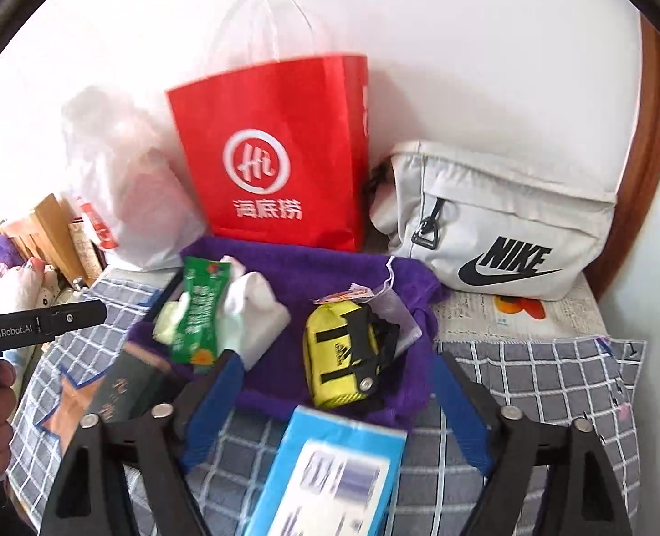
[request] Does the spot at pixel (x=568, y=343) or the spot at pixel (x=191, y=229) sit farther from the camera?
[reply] The spot at pixel (x=191, y=229)
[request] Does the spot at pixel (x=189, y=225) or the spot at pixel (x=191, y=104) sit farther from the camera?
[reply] The spot at pixel (x=189, y=225)
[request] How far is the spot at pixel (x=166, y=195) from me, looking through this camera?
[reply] 36 centimetres
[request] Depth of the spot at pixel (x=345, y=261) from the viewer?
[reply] 36 centimetres
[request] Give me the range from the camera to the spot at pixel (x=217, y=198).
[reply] 36 centimetres
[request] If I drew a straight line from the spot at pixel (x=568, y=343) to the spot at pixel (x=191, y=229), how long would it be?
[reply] 58 centimetres
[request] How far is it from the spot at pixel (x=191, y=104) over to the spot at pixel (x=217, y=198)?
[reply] 14 centimetres
